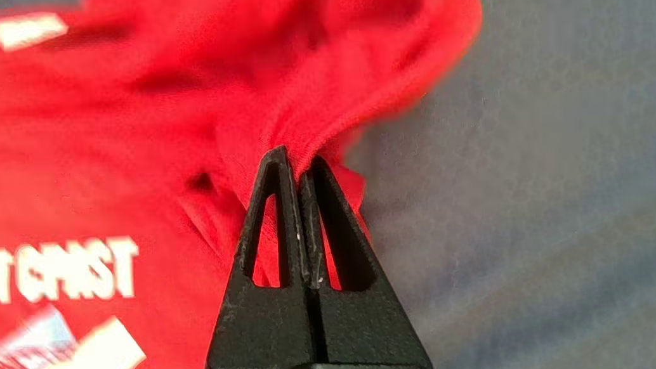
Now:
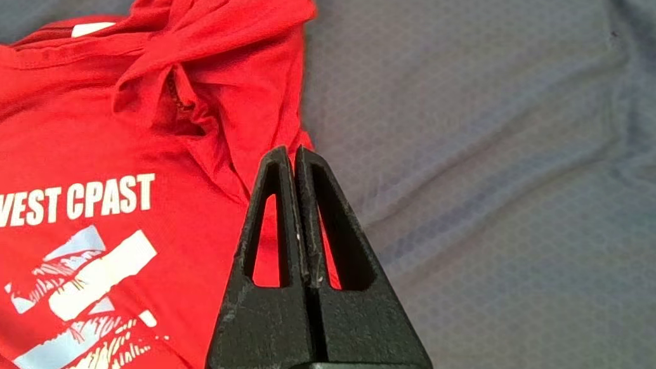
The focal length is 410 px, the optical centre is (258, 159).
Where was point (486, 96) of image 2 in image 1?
[630, 148]
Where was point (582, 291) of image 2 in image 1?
out of view
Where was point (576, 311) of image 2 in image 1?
out of view
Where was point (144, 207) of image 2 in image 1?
[124, 291]
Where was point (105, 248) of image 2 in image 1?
[73, 338]
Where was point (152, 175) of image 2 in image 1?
[134, 244]
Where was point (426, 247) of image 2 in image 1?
[519, 361]
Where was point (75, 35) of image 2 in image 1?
[5, 39]
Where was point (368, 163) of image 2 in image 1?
[441, 240]
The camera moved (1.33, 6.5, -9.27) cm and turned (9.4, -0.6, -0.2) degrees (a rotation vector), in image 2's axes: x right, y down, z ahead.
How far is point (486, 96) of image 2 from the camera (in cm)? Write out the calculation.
In image 1: (630, 148)
Lens distortion: too large to triangulate
Depth ≈ 26.2 cm
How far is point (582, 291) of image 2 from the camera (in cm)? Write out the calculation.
In image 1: out of view, so can't triangulate
Depth ≈ 23.9 cm
